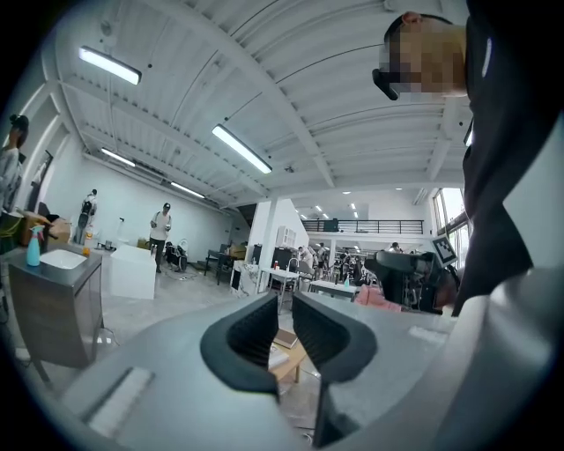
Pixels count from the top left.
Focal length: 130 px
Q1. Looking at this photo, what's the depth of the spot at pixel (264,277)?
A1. About 3.07 metres.

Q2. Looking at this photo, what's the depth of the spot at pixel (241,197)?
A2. About 4.44 metres.

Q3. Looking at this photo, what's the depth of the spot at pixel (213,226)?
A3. About 5.35 metres.

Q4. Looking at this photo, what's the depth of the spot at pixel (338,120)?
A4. About 1.35 metres.

